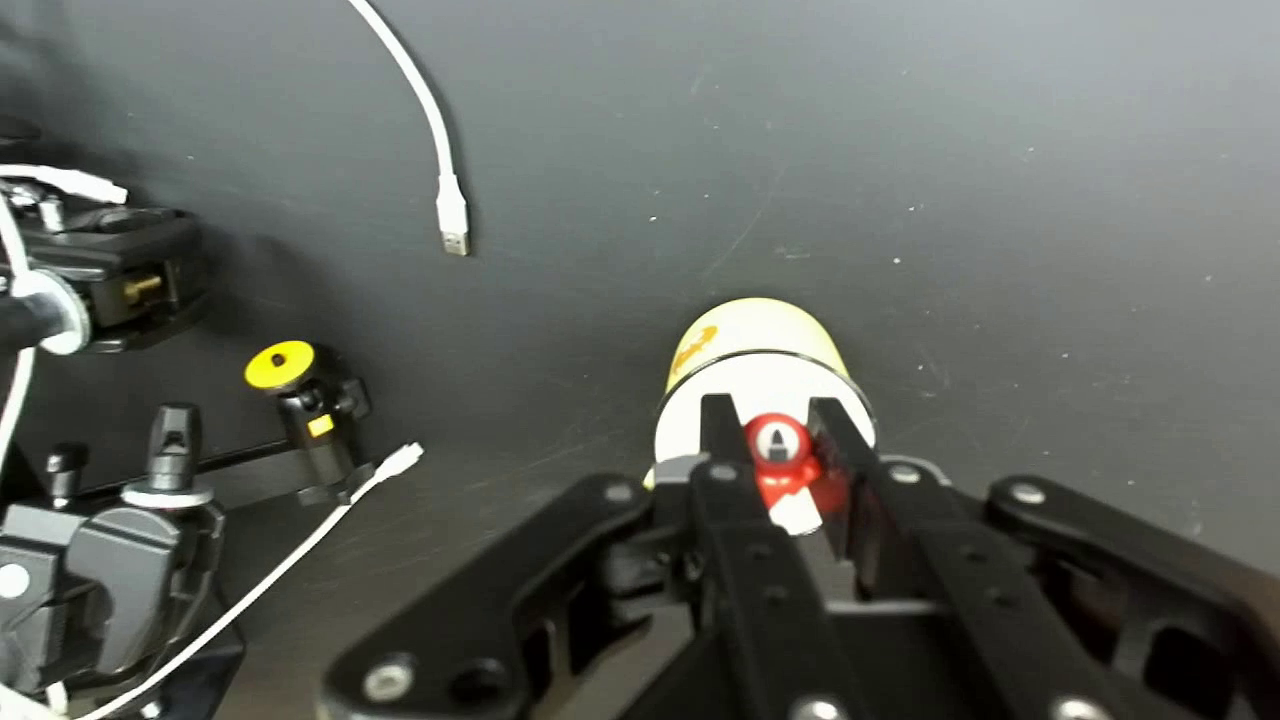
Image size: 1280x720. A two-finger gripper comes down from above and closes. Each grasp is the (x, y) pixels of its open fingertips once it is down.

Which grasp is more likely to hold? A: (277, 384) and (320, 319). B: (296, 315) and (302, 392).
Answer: B

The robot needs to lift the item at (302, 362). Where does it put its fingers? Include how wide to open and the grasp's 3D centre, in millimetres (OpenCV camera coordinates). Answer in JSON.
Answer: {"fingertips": [[290, 321], [306, 388]], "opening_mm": 39, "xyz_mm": [-184, -4, 392]}

